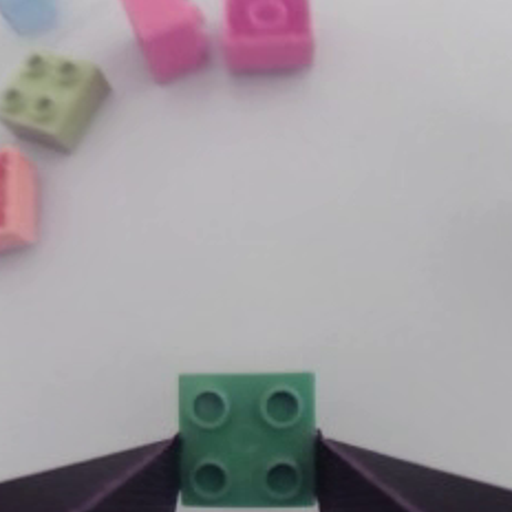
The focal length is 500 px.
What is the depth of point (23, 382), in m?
0.165
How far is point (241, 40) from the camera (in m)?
0.152
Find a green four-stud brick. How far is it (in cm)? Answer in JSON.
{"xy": [248, 438], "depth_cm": 10.6}
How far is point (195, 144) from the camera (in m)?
0.172
